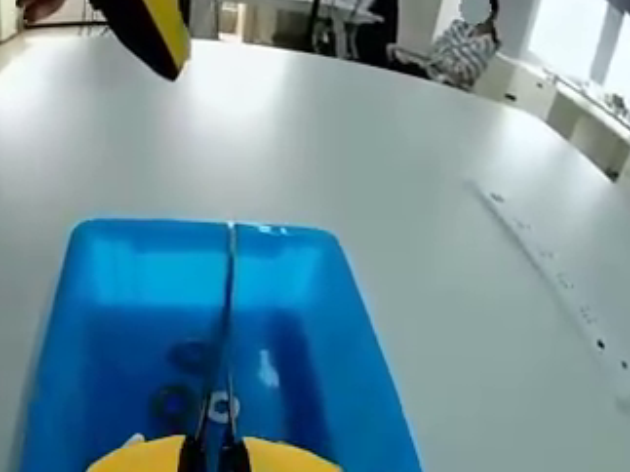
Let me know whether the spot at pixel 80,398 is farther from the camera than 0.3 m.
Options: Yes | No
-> No
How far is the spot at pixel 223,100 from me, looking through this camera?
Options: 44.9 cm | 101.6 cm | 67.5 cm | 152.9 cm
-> 44.9 cm
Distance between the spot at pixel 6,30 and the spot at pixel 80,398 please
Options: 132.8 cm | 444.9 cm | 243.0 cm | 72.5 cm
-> 444.9 cm
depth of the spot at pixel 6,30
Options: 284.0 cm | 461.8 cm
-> 284.0 cm
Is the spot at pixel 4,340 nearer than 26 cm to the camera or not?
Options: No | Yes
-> Yes
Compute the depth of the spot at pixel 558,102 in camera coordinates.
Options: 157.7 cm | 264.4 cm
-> 264.4 cm
